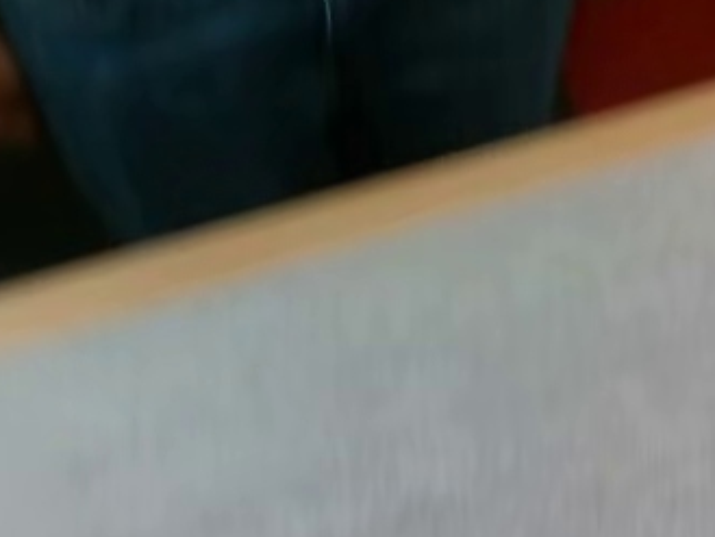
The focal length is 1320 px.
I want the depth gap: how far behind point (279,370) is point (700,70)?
The gap is 0.498 meters.
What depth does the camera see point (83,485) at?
Roughly 0.636 meters from the viewpoint.
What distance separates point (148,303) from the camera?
It's roughly 0.729 meters from the lens.
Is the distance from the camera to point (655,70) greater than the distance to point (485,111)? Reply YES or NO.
YES
